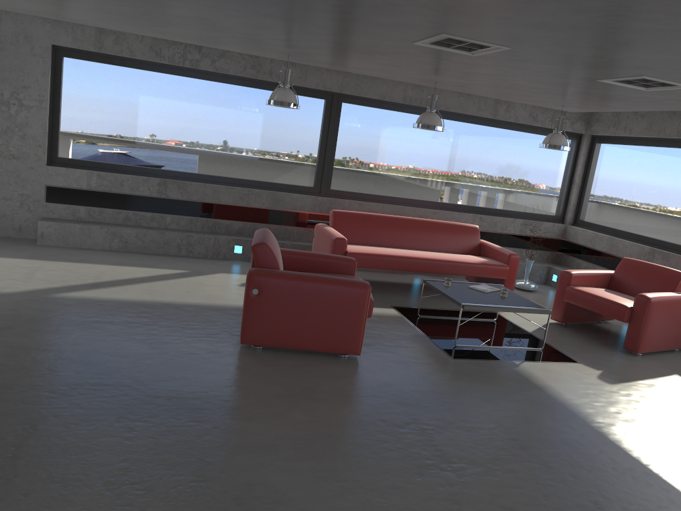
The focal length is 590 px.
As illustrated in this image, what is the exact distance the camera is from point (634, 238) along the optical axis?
8.57 m

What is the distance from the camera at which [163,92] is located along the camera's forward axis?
7.86 meters

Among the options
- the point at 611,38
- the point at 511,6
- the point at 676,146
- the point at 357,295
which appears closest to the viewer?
the point at 511,6

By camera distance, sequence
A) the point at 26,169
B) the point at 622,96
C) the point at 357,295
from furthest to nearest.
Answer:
1. the point at 26,169
2. the point at 622,96
3. the point at 357,295

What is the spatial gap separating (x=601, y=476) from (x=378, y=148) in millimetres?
6063

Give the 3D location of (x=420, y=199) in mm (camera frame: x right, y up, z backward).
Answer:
(1248, 875, -9186)

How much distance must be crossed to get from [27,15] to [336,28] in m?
4.65

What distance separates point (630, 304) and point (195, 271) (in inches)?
196

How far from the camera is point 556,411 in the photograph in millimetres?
4541

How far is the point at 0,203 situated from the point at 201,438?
18.5 ft

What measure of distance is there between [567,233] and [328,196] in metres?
4.12

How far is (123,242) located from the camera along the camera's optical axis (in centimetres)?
769

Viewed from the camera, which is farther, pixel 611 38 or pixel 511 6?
pixel 611 38

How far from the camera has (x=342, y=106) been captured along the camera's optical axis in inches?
336

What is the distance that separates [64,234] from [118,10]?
3.35 m

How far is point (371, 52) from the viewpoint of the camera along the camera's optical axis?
555 centimetres

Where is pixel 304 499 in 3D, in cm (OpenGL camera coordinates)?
(-18, -124, -299)

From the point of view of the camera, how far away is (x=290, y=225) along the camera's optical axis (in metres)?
8.57

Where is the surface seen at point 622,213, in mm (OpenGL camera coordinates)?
(4258, 637, -8896)

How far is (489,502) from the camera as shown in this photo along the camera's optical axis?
3.19 m

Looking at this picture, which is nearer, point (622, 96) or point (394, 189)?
point (622, 96)

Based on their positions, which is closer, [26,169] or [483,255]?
[26,169]

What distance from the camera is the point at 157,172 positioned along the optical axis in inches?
315
